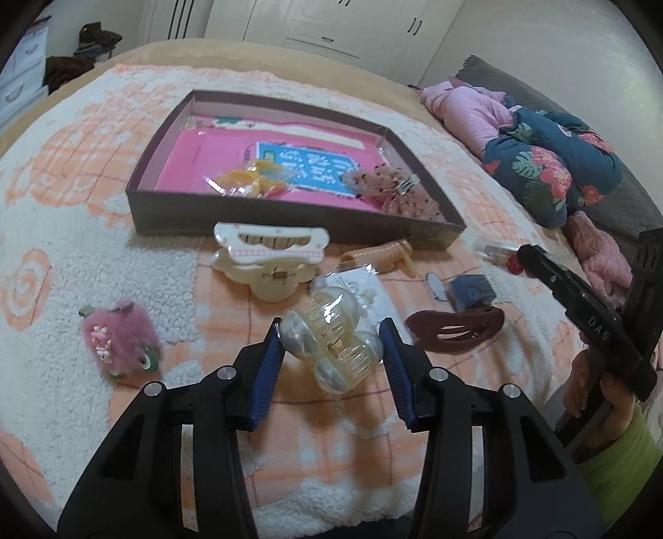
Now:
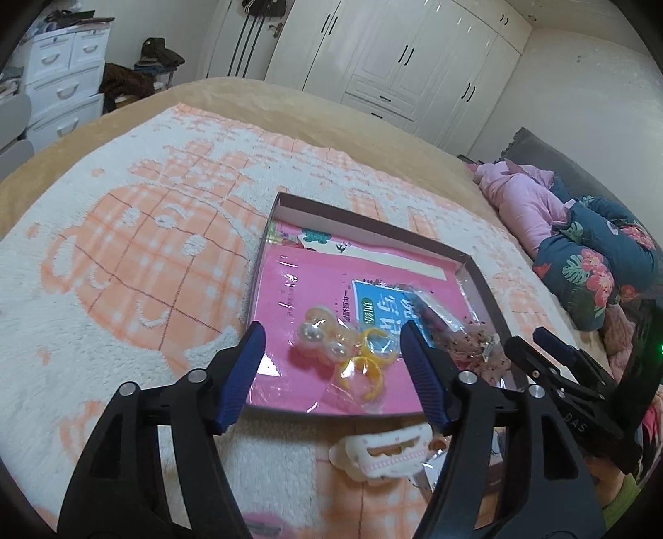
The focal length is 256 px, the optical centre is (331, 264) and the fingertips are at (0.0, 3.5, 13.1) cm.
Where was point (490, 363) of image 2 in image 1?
[410, 199]
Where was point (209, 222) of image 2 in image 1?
[137, 123]
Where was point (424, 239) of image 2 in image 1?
[335, 113]
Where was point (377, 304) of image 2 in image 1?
[279, 154]
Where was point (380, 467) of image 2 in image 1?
[255, 254]
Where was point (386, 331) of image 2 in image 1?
[286, 169]
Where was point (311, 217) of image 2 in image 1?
[224, 107]
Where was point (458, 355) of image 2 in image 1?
[371, 191]
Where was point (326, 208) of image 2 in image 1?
[236, 96]
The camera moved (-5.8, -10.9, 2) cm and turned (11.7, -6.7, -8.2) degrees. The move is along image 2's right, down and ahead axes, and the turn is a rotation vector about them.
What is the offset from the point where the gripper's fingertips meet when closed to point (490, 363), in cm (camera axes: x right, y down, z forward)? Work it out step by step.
In image 1: (410, 199)
Lens distortion: too large to triangulate
Depth by eye ≈ 22.6 cm
Right of the camera ≈ 17.6 cm
Down from the camera ≈ 11.0 cm
Offset = (right, down, depth) - fingertips = (17.6, 11.0, 22.6) - (0.0, 3.5, 13.1) = (17.6, 7.5, 9.5) cm
Between the fingers? no
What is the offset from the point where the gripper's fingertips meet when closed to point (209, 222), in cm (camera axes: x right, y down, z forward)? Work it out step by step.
In image 1: (137, 123)
Lens distortion: too large to triangulate
Depth by eye ≈ 24.8 cm
Right of the camera ≈ -12.9 cm
Down from the camera ≈ -4.5 cm
Offset = (right, down, depth) - fingertips = (-12.9, -4.5, 24.8) - (0.0, 3.5, 13.1) = (-12.9, -8.0, 11.7) cm
Between the fingers? no
